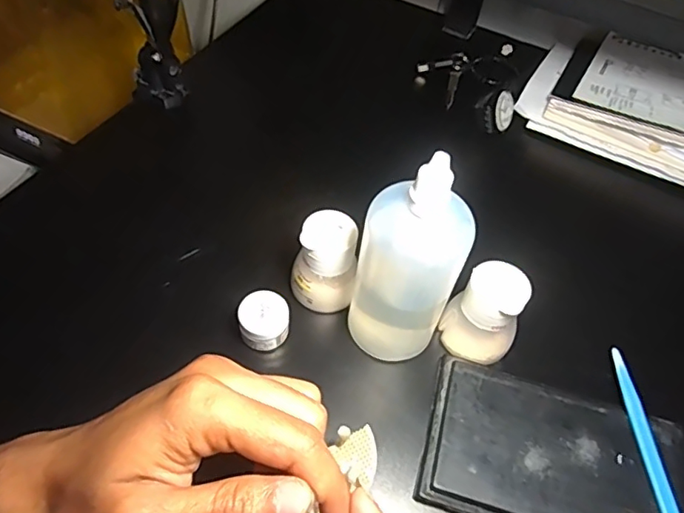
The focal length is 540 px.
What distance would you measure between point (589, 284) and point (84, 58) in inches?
25.49

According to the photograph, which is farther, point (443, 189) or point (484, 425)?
point (484, 425)

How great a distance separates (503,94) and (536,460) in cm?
33.0

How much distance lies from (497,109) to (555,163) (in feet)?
0.296

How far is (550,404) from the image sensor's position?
0.345 meters

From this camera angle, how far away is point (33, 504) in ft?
0.675

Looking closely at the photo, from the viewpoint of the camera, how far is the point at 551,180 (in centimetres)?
55.2

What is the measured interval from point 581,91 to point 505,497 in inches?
14.88

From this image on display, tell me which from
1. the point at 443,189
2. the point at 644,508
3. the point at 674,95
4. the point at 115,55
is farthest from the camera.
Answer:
the point at 115,55

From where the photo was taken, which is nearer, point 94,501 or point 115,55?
point 94,501

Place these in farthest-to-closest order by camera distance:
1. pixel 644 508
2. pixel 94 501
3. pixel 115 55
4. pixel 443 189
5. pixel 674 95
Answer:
pixel 115 55, pixel 674 95, pixel 644 508, pixel 443 189, pixel 94 501

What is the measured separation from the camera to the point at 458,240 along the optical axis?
0.973 feet

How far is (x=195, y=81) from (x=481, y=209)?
12.77 inches

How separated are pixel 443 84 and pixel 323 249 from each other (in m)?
0.297

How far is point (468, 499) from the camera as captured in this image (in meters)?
0.311

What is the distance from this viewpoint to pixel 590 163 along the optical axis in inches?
21.17

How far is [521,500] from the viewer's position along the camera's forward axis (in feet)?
1.020

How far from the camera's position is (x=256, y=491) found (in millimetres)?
193

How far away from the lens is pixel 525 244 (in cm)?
57.3

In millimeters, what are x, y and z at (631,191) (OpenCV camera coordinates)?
(277, -62, 525)

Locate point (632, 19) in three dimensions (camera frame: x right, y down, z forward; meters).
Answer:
(0.223, -0.182, 0.422)

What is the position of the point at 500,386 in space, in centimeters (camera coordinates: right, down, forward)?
(10.2, 8.4, 35.0)

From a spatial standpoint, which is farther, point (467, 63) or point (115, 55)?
point (115, 55)
